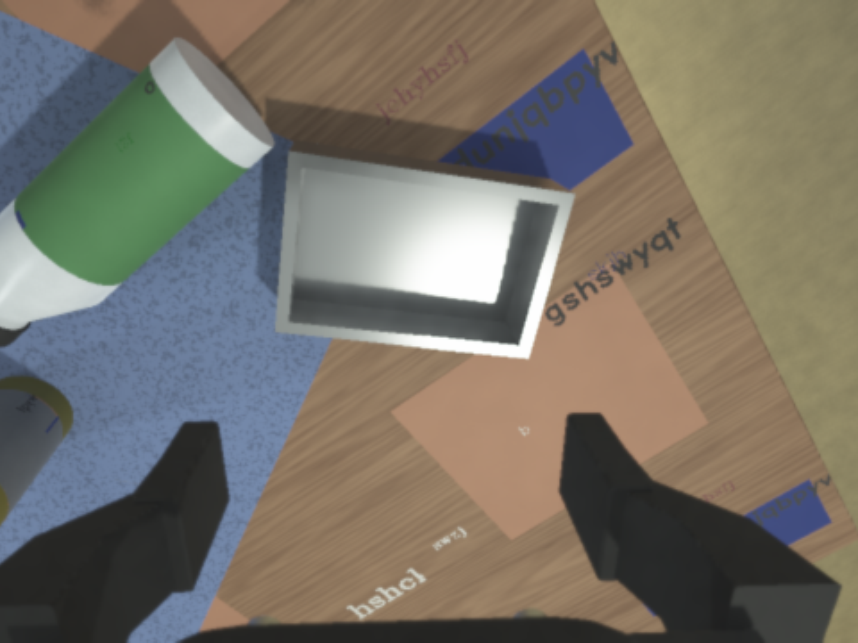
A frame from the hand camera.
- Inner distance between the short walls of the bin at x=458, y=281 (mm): 126
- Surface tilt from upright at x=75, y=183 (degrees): 62
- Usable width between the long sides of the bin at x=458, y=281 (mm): 79
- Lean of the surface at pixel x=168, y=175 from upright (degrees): 71
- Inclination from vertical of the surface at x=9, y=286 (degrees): 65
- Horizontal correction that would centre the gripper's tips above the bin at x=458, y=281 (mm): 30
